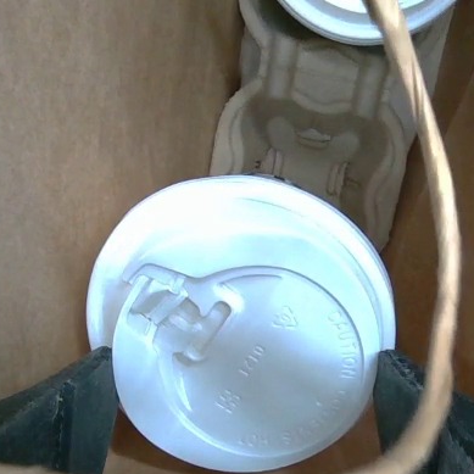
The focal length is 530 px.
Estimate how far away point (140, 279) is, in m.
0.139
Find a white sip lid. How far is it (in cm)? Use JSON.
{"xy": [240, 301], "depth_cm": 14.1}
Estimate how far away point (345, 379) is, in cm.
14.5
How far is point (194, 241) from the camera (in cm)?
13.7
